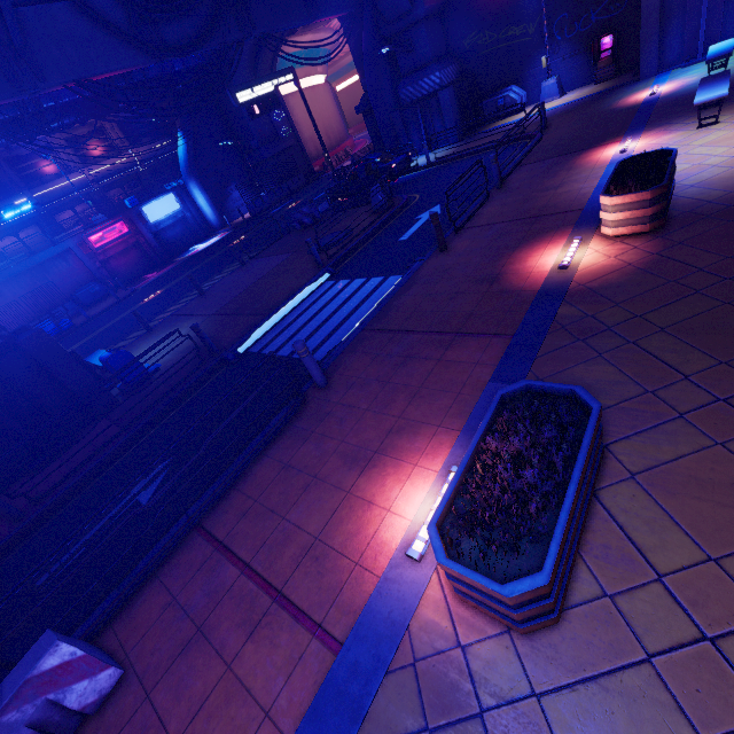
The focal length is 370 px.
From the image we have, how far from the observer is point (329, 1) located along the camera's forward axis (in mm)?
20578

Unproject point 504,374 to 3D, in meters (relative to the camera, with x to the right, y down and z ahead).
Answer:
(2.08, 0.11, 5.57)

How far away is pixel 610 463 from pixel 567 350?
2.03m

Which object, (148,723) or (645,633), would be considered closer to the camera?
(645,633)

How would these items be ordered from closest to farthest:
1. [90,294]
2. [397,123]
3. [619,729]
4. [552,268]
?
[619,729] < [552,268] < [397,123] < [90,294]

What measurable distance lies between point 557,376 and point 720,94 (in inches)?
393

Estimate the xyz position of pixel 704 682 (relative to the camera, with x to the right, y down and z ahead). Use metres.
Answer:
(2.34, 2.19, 2.54)

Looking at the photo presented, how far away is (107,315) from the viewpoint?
2406 centimetres

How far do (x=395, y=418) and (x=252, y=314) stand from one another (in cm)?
818

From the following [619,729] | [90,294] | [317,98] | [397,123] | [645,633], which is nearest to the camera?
[619,729]

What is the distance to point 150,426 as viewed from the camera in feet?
30.4

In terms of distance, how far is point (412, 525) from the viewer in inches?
168

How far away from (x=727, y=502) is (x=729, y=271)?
401 cm

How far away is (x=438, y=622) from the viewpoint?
3.43 metres

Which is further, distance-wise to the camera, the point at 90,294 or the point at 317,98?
the point at 317,98

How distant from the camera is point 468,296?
25.5 feet

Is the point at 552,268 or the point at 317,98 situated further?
the point at 317,98

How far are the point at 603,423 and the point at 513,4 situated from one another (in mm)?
25874

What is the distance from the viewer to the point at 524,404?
3955 mm

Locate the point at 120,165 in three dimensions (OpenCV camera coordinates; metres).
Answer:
(-23.36, -19.11, 34.84)

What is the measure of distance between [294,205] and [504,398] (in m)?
29.7

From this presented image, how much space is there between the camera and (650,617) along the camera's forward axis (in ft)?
9.52

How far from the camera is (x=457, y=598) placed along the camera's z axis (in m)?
3.53
